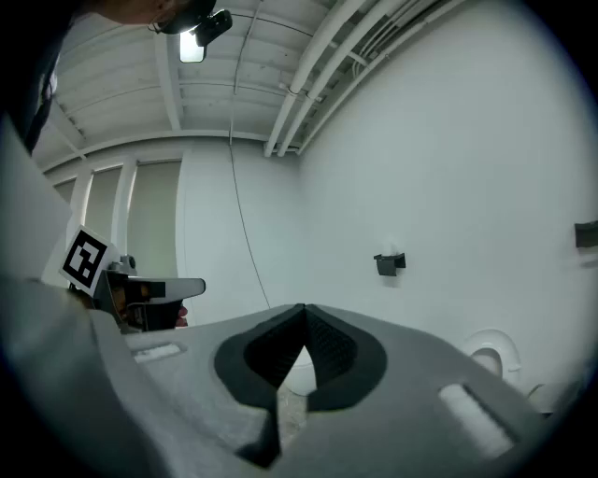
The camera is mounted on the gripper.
What distance separates the surface at (360, 126) from the camera? No need to be exact.
Answer:
1.0 m
What's the distance from my viewpoint to the surface at (203, 219)? No need to be exact.
Answer:
1.4 m
The surface at (361, 234) from the surface at (200, 316), distance? No need to be exact.
Answer:
1.7 m
How far back from the lens is the surface at (361, 234)? No need to be exact.
Answer:
1.1 m
Guess how far the surface at (254, 265) is from the lens. No need to be exact.
Answer:
1.5 m
Measure how far the surface at (360, 126) and the surface at (308, 259) are from each other. No need to be exact.
Answer:
1.5 m
Compared with the surface at (308, 259), is the surface at (200, 316) closer to the camera?
Answer:
yes
Give me the depth of the surface at (247, 312). No need to be exact.
Answer:
1.4 m
